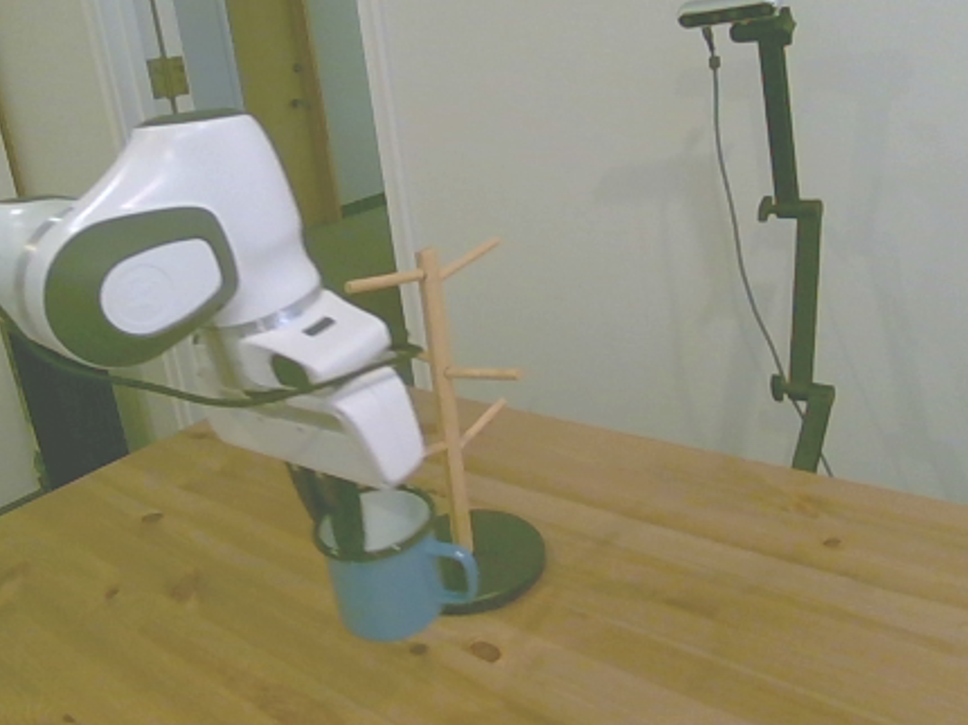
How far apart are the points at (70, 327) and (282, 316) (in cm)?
12.8
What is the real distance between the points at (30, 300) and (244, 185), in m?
0.135
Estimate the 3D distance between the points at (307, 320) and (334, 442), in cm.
8.2
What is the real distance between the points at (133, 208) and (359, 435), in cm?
19.2
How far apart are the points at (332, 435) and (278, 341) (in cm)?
7.4
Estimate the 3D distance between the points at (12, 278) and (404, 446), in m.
0.254
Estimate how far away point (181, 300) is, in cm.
49.9
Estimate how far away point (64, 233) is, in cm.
48.7
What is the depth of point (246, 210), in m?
0.536
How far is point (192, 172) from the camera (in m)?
0.519
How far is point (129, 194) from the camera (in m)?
0.503
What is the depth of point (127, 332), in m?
0.482
